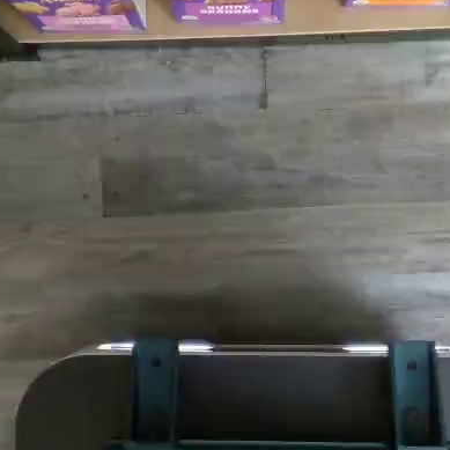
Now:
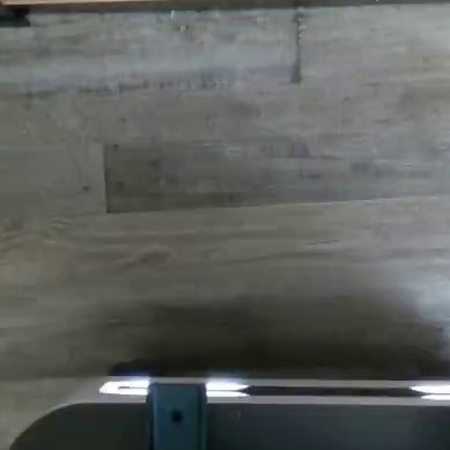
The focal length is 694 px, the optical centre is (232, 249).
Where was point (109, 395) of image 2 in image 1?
[104, 350]
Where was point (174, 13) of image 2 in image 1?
[160, 50]
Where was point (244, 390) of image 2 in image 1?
[210, 349]
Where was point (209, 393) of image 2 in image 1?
[181, 347]
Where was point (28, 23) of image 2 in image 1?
[39, 58]
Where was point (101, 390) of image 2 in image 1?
[98, 348]
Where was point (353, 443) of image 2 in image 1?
[291, 385]
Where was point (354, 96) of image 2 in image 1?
[312, 120]
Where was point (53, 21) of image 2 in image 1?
[60, 56]
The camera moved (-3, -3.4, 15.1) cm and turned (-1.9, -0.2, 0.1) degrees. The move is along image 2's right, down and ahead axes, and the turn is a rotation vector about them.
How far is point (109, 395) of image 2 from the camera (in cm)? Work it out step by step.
In image 1: (104, 350)
Lens distortion: small
With the camera's turn undone = (104, 350) rotated by (1.9, 0.2, -0.1) degrees = (107, 327)
Shift in y = 327 - 395 = -68 px
Pixels from centre = 327 - 249 = 78 px
Depth = (focal length · move down - pixels from centre · move ahead) / shift = (694 · (-3.4) - 78 · 15.1) / (-68) = (-2359.6 - 1177.8) / (-68) = -3537.4 / (-68) = 52.0 cm
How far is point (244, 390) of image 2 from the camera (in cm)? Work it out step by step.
In image 1: (210, 349)
Lens distortion: small
With the camera's turn undone = (210, 349) rotated by (1.9, 0.2, -0.1) degrees = (213, 326)
Shift in y = 326 - 390 = -64 px
Pixels from centre = 326 - 249 = 77 px
Depth = (focal length · move down - pixels from centre · move ahead) / shift = (694 · (-3.4) - 77 · 15.1) / (-64) = (-2359.6 - 1162.7) / (-64) = -3522.3 / (-64) = 55.0 cm
